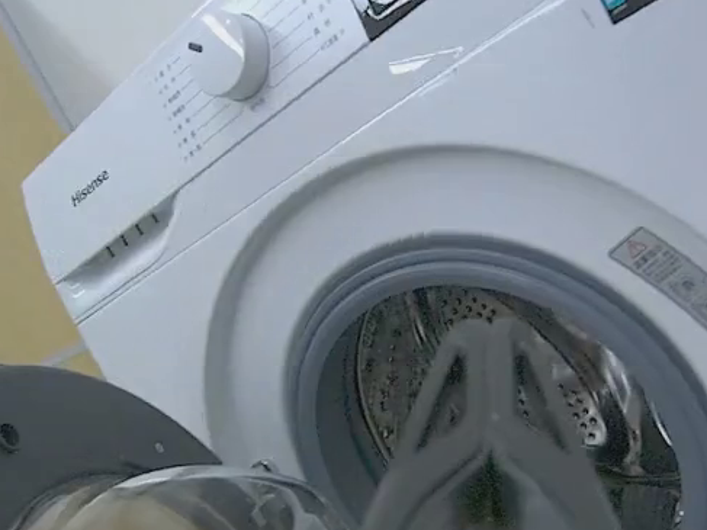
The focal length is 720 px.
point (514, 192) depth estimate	42.1 centimetres
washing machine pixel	(571, 106)
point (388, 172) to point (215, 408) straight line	27.2 centimetres
